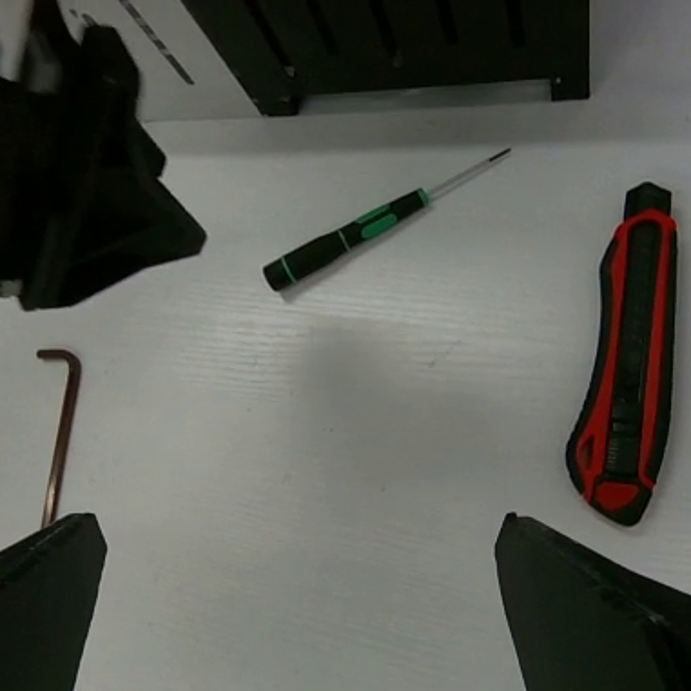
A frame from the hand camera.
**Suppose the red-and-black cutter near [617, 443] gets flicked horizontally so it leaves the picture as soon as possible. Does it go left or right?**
right

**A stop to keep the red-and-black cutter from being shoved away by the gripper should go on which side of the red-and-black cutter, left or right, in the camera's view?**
right

